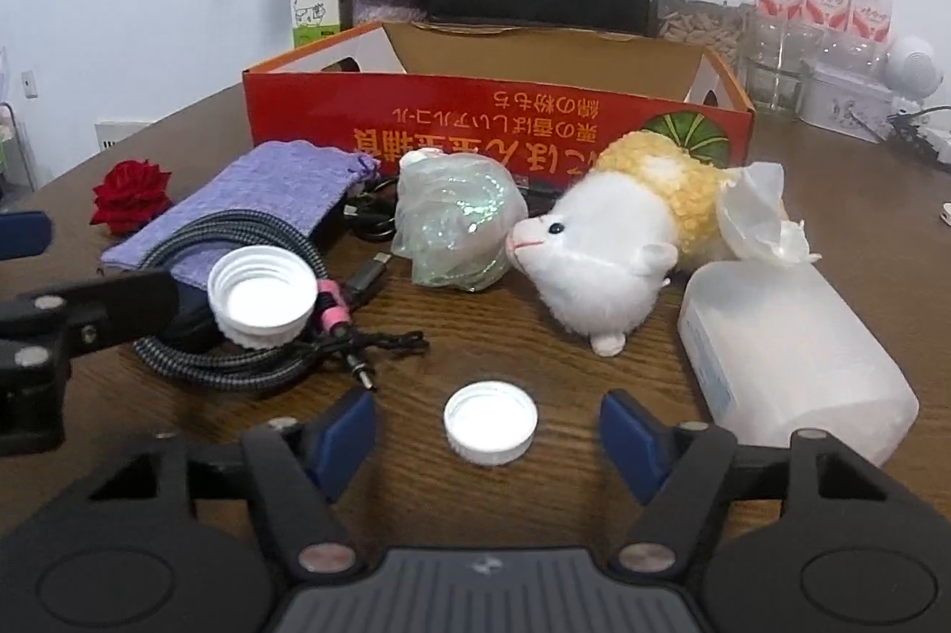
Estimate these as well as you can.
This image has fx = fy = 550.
Q: Give your best guess for how wide the small white cap located at (491, 422) is. In cm, please. Reply in plain English.
A: 3.1 cm wide.
Q: Distance from the translucent tissue box located at (789, 349) to the small white cap located at (491, 422) (cm)? Reply in plain English.
A: Best guess: 10.2 cm.
Q: What distance is the translucent tissue box located at (789, 349) from the camera at (cm)? Reply in plain English.
A: Around 15.7 cm.
